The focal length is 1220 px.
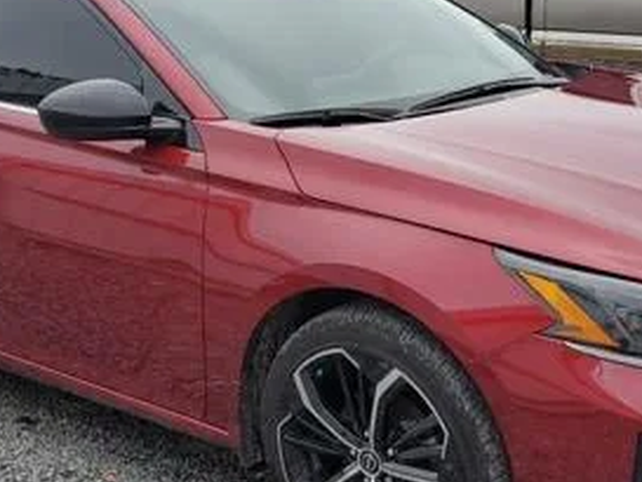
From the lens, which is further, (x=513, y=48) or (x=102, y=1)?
(x=513, y=48)

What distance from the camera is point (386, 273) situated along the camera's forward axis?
2852 mm

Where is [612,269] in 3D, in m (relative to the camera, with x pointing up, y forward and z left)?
(-0.06, 2.61, -0.63)

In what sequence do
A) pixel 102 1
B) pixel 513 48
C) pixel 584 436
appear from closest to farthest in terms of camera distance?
1. pixel 584 436
2. pixel 102 1
3. pixel 513 48

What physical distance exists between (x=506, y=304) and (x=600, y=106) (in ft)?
3.89

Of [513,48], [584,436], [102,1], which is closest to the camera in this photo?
[584,436]

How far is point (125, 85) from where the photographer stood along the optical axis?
3.36 meters

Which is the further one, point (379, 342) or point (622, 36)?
point (622, 36)

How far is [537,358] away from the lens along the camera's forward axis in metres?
2.63

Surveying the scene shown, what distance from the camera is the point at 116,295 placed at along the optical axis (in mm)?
3525

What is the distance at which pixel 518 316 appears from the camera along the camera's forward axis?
2.66 metres

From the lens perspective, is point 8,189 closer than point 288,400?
No

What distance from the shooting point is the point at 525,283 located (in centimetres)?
268

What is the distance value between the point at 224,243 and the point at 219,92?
1.54 feet

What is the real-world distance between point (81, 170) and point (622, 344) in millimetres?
1723

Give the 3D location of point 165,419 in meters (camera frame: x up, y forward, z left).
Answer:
(-0.52, 3.53, 0.45)

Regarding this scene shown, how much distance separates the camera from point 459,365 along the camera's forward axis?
279 centimetres

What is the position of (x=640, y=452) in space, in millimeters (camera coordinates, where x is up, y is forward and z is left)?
(-450, 2558, -680)

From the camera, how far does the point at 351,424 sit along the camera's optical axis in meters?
3.03

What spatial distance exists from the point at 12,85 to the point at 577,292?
6.86 feet

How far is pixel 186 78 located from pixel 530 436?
1.44 m

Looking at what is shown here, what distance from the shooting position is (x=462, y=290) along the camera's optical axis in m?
2.74

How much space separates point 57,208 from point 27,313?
407mm
